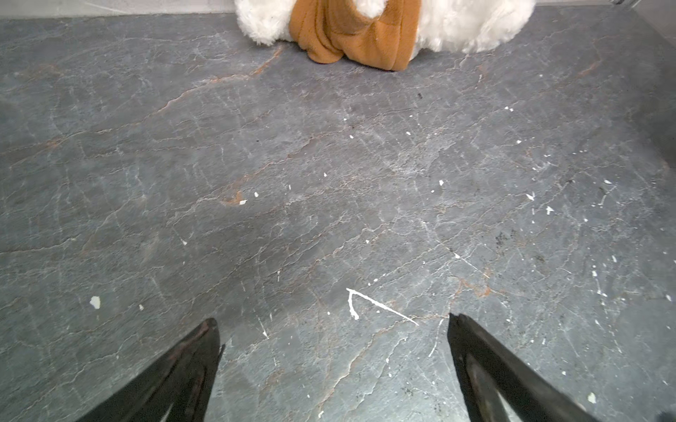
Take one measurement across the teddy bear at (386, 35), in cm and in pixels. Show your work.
Physical size ≈ 28.1 cm
Opposite edges: (246, 35), (515, 35)
Apparent size = 515 − 246 = 269 px
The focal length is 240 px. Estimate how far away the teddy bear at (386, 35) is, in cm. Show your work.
Distance from the camera = focal length × physical size / apparent size = 240 × 28.1 / 269 = 25.1 cm
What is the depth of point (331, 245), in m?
0.23
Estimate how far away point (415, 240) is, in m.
0.24
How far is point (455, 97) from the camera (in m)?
0.33
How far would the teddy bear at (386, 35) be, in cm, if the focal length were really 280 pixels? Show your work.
Distance from the camera = focal length × physical size / apparent size = 280 × 28.1 / 269 = 29.2 cm
